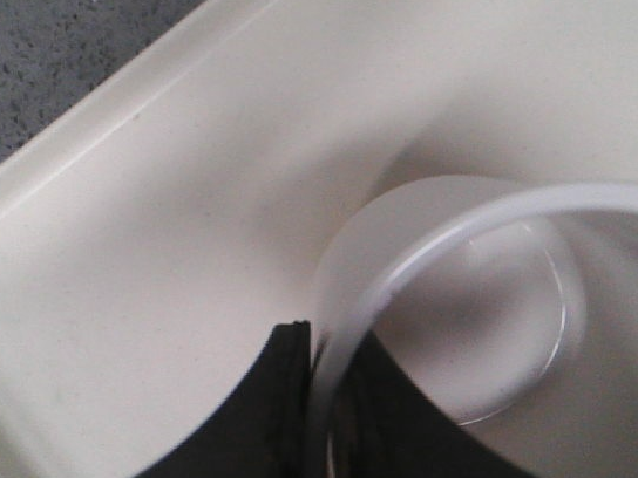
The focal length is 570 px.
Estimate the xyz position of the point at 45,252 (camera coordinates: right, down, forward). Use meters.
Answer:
(-0.091, 0.004, 0.192)

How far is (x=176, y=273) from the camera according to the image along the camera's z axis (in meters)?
0.191

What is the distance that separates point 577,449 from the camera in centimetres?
16.3

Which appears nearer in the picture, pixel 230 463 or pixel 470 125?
pixel 230 463

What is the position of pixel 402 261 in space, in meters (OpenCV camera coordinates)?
(0.014, 0.004, 0.093)

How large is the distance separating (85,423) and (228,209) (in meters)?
0.086

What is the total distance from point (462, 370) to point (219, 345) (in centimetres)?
7.9

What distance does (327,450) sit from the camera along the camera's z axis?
0.328 ft

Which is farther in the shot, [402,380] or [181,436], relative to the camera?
[181,436]

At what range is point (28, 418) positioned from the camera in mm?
195

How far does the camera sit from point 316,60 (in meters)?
0.186

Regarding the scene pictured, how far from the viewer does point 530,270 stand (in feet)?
0.574

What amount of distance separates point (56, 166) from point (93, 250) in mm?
30

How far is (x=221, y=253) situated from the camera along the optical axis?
19.0 centimetres

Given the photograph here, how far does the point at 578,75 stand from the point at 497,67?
2.5cm

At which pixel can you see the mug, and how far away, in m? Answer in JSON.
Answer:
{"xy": [461, 327], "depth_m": 0.181}

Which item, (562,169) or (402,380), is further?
(562,169)

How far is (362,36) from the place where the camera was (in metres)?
0.185
